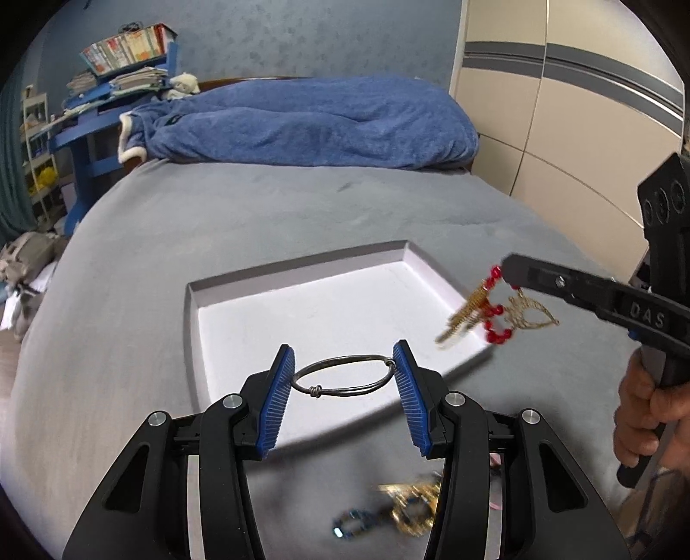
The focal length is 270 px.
**Question:** Tell me how far into the scene the spot at (462, 157) sits, measured from the camera. No need to be exact.
**Answer:** The camera sees the spot at (462, 157) at a depth of 893 mm.

**Question:** How far does the spot at (427, 498) lie from the point of view of this shot? No need to be exact.
**Answer:** From the lens, the spot at (427, 498) is about 139 mm away.

**Question:** How far does the camera sit from the spot at (132, 262)? No need to be exact.
**Answer:** Seen from the camera, the spot at (132, 262) lies at a depth of 312 mm.

**Question:** camera to the spot at (421, 304) distance pls
No need to be exact.
**Answer:** The distance between the camera and the spot at (421, 304) comes out to 314 mm.

**Question:** hey which is further back, the spot at (150, 311) or the spot at (326, 490)
**Answer:** When the spot at (150, 311) and the spot at (326, 490) are compared by camera distance, the farther is the spot at (150, 311).

